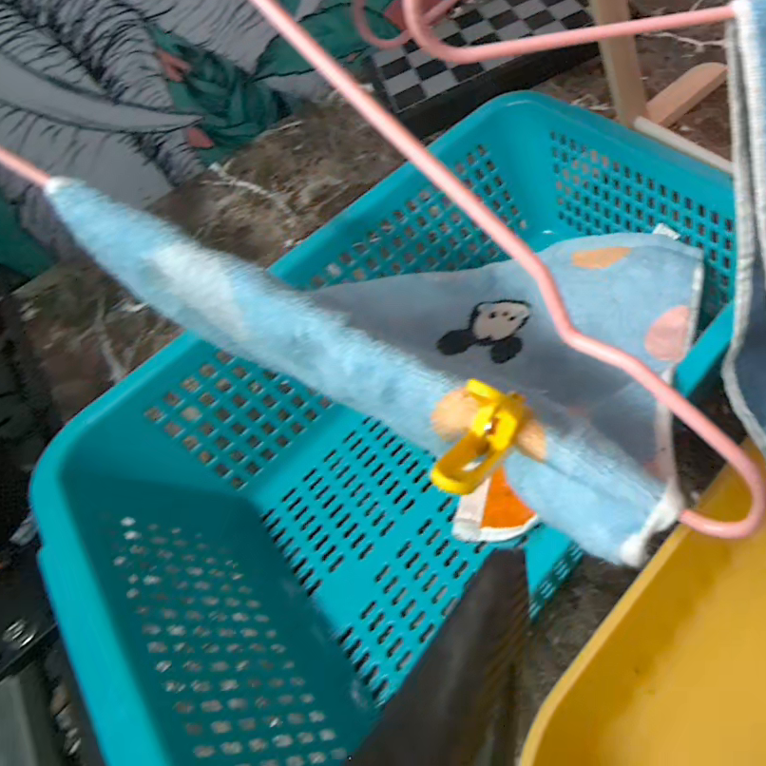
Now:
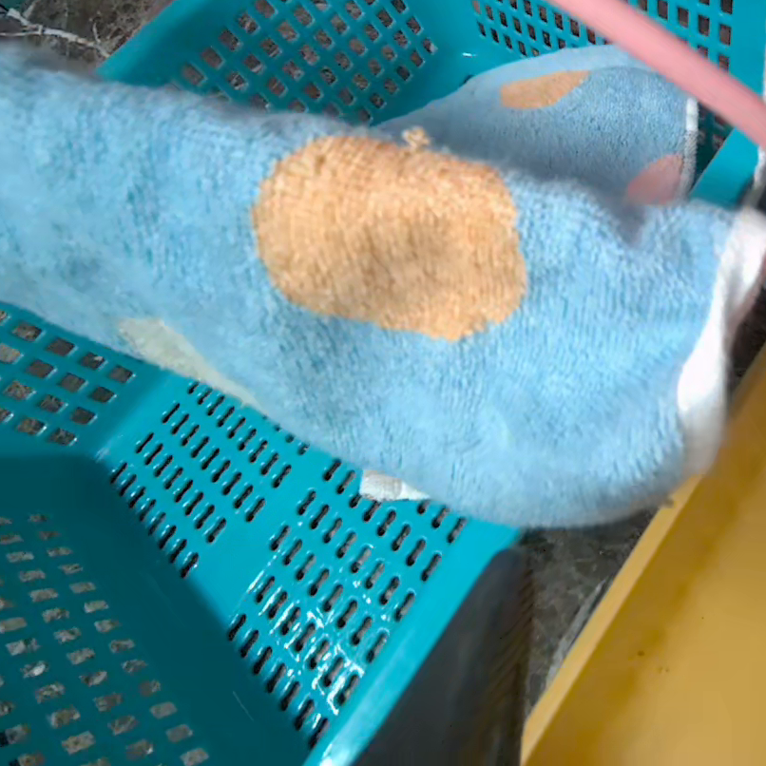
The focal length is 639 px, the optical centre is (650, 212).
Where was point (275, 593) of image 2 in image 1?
[375, 614]
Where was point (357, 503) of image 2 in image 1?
[441, 552]
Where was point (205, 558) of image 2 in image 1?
[326, 583]
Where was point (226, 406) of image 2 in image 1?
[350, 473]
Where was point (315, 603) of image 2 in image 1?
[404, 623]
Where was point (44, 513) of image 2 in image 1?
[221, 535]
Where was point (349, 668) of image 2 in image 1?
hidden
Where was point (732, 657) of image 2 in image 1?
[700, 687]
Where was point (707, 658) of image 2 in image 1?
[682, 686]
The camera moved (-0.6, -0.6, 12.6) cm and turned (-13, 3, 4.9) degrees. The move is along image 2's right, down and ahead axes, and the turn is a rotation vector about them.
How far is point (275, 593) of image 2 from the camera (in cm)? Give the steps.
Match in image 1: (375, 614)
Lens distortion: small, but non-square pixels can throw off triangulation
Estimated depth ≈ 25.1 cm
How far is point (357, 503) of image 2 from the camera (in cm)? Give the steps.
Match in image 1: (441, 552)
Lens distortion: small, but non-square pixels can throw off triangulation
Estimated depth ≈ 26.4 cm
